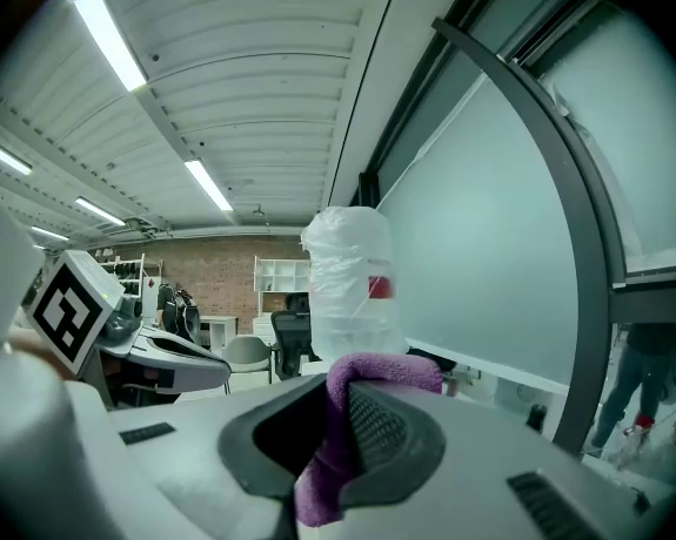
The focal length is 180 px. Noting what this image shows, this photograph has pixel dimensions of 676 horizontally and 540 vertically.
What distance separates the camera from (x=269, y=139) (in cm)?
172.3

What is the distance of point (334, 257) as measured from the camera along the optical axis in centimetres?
42.3

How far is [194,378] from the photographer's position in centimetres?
11.5

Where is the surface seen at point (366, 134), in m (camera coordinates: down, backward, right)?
(-1.295, -1.480, 0.262)

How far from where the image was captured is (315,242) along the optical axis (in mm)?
473

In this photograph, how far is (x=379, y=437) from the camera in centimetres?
5.9

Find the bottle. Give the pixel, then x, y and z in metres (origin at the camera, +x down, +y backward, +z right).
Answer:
(350, 284), at (0.034, -0.406, 0.030)

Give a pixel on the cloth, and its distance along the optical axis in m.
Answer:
[338,433], 0.083 m

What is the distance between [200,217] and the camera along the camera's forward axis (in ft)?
10.09

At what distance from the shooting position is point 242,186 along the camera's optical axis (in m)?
2.50

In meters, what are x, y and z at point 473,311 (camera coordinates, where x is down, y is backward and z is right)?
(0.167, -0.629, 0.570)

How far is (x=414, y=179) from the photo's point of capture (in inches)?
42.72

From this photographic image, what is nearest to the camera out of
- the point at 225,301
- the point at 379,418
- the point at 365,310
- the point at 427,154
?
the point at 379,418

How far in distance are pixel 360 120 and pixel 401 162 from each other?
0.53 m

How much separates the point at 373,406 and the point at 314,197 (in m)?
3.27

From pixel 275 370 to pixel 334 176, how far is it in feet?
7.55

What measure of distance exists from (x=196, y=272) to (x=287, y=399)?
4368mm

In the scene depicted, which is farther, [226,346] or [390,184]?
[390,184]

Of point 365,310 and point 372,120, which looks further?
point 372,120
